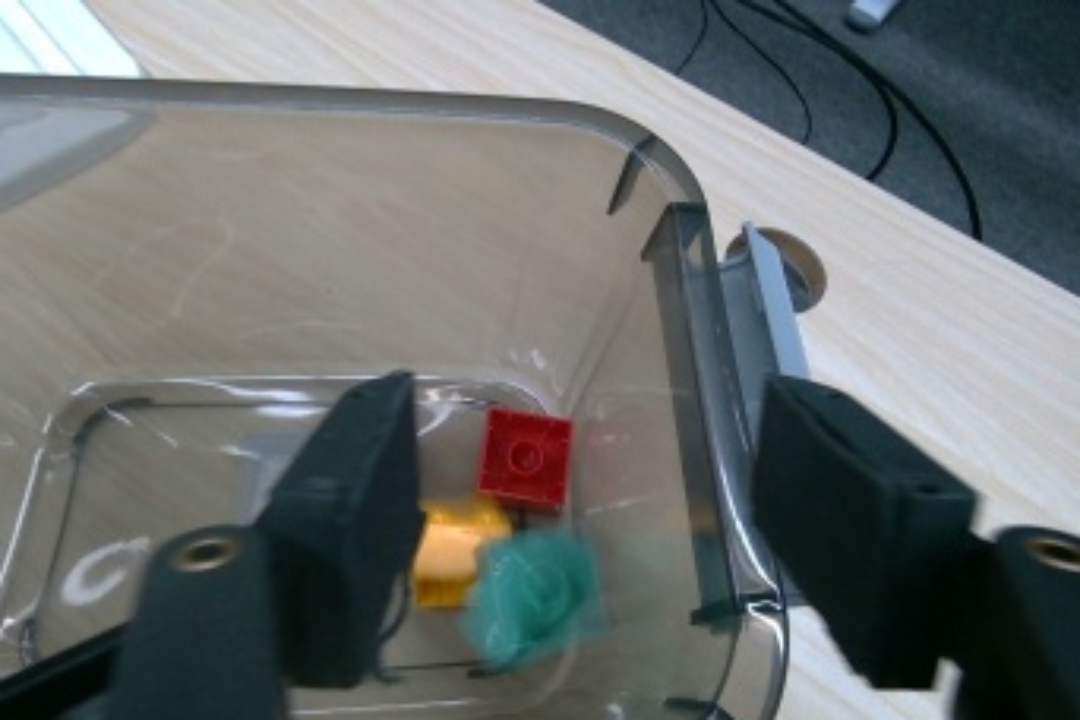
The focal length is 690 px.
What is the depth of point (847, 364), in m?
0.31
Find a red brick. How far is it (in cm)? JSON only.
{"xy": [525, 459], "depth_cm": 25.1}
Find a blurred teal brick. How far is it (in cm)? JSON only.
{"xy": [541, 598], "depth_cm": 22.3}
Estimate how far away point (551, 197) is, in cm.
19.6
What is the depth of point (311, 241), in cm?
21.6
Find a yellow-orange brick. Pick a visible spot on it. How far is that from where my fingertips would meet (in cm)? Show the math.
Where the fingertips would meet: at (583, 418), depth ≈ 11.2 cm
Yellow-orange brick: at (453, 554), depth ≈ 22.0 cm
Ahead = object depth - fingertip depth = 22.0 - 11.2 = 10.8 cm
Right of the fingertips ≈ -3.3 cm
Down from the fingertips ≈ 5.0 cm
Straight-line distance = sqrt(ahead^2 + right^2 + down^2) = sqrt(10.8^2 + (-3.3)^2 + 5.0^2) = 12.4 cm
